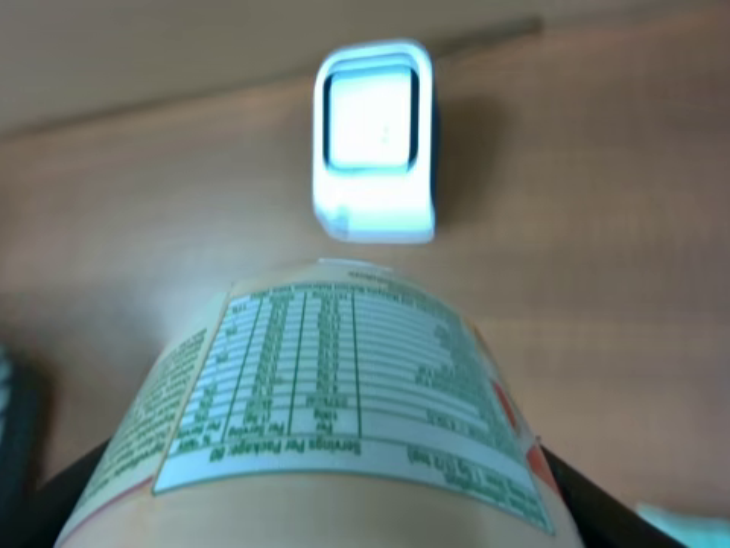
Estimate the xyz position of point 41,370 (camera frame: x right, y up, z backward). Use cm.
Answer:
(-34.1, -10.2, -49.1)

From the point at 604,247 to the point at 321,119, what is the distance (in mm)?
229

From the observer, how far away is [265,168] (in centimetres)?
47.3

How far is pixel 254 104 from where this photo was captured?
0.496m

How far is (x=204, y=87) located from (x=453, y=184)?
29.4 cm

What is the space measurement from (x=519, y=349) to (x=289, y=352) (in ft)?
1.070

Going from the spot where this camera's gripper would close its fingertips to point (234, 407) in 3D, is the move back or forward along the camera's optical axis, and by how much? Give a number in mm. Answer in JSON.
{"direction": "back", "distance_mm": 32}

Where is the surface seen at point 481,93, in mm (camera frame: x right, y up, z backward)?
(98, 153, -427)

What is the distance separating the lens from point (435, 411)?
66 mm

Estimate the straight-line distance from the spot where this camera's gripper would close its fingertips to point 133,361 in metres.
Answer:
0.431

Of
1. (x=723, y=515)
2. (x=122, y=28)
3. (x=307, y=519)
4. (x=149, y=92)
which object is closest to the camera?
(x=307, y=519)

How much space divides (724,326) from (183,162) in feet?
1.577

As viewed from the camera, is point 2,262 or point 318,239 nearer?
point 318,239

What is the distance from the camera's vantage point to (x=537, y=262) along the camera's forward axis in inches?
15.02

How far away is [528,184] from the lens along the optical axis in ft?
1.304

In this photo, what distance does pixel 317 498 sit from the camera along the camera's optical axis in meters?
0.051

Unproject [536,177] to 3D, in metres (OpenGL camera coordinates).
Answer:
(0.133, 0.076, -0.397)

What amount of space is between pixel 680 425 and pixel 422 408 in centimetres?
33.9

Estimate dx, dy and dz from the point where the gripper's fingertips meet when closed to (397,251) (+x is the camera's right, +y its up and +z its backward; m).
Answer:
(0.035, 0.053, -0.320)

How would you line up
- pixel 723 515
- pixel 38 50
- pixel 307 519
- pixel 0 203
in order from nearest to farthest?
pixel 307 519 → pixel 723 515 → pixel 38 50 → pixel 0 203

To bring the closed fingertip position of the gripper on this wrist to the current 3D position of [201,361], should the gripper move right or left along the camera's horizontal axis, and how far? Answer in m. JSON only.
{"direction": "left", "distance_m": 0.017}

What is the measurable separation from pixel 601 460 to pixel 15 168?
0.691m

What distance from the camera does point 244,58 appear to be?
1.536ft

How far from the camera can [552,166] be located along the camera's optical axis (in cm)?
39.5

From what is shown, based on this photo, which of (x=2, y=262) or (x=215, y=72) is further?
(x=2, y=262)

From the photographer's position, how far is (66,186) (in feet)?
1.796
